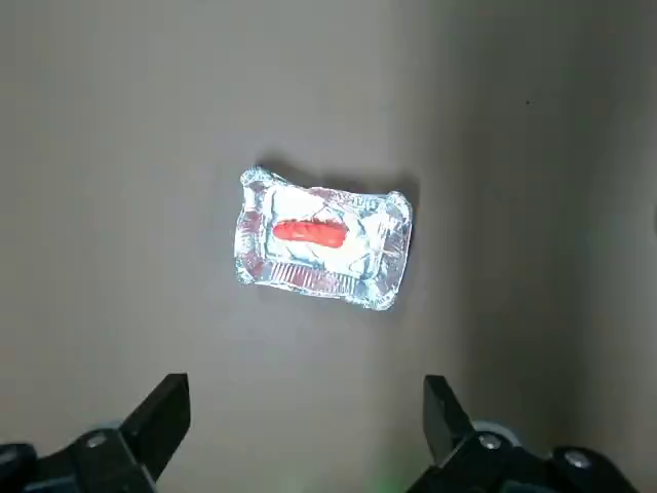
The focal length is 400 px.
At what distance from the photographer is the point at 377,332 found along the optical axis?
585 millimetres

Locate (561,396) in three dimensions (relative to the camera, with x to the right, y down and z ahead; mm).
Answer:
(343, 215, 588)

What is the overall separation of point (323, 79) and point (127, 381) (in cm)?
54.5

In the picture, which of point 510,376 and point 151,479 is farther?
point 510,376

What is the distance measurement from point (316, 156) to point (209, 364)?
0.354 m

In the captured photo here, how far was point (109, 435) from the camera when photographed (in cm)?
9.8

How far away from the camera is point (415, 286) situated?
0.564 meters

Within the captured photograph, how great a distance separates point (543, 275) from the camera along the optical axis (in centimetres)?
54.7

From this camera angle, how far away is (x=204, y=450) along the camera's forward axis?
0.654 meters

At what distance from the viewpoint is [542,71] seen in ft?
1.596

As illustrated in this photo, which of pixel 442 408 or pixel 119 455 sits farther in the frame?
pixel 442 408

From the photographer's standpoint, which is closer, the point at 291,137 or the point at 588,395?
the point at 291,137

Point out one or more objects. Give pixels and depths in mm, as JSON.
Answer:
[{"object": "foil pan", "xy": [253, 253], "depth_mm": 527}, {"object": "sausage", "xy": [310, 233], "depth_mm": 528}]

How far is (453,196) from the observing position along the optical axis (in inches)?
20.89

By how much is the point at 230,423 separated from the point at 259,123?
46.5 cm

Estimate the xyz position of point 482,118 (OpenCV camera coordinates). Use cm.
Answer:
(19.4, -17.0, 50.4)

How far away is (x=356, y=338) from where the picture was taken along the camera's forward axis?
0.589 metres

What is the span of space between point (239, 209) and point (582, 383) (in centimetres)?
55.8
